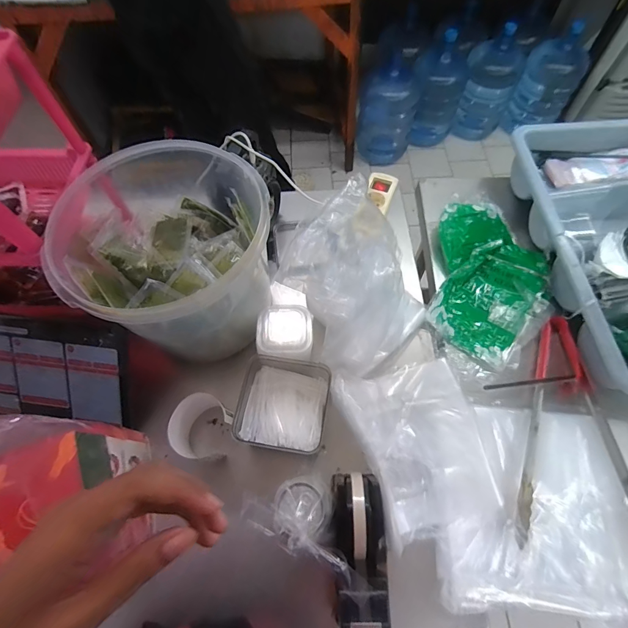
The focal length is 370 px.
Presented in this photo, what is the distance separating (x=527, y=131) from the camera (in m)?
0.695

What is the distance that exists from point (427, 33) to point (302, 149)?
879mm

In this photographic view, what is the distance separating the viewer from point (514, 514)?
47.9 cm

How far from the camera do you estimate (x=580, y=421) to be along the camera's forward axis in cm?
53.9

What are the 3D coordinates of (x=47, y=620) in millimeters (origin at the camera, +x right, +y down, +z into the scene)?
(-126, 146, 176)

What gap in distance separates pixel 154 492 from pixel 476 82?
232.7cm

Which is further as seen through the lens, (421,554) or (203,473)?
(203,473)

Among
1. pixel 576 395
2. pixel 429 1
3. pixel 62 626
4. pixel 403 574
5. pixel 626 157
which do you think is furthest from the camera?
pixel 429 1

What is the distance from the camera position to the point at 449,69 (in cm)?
181.2

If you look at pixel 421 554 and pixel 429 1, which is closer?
pixel 421 554

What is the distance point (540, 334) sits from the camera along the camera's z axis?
598 mm

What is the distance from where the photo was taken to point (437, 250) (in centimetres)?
67.6

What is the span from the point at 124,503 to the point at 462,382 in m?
0.490

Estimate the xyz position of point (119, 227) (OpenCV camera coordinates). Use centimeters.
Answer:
(-27.7, -12.3, 52.7)

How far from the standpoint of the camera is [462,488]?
49.0cm

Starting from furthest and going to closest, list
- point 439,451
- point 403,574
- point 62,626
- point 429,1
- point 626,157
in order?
point 429,1 > point 626,157 > point 439,451 > point 403,574 > point 62,626

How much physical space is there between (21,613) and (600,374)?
2.130 feet

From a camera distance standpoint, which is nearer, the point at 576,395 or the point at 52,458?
the point at 52,458

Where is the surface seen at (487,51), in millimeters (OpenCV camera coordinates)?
(861, -1300, 1837)

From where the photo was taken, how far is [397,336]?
577mm

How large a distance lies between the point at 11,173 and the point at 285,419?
56.8 centimetres

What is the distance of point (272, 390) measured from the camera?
51.7cm

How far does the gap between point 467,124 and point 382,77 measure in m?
0.675
